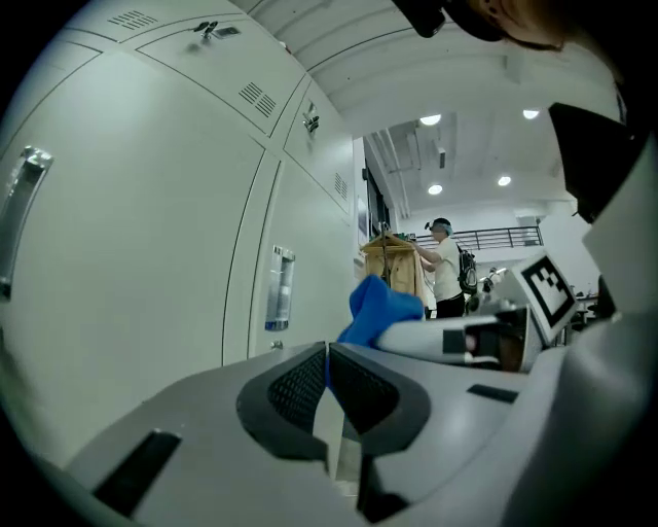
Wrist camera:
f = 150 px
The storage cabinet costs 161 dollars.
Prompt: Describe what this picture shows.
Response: A wrist or gripper camera looks past dark gripper jaws at pale metal cabinets on the left, with something blue nearby and a person wearing a backpack beside a clothes rack in the background.

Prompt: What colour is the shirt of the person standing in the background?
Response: White

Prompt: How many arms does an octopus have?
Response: An octopus has eight arms.

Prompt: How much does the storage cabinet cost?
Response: 161 dollars

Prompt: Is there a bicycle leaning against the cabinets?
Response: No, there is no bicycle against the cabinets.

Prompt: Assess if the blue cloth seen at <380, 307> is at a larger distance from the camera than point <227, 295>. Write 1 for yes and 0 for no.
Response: 0

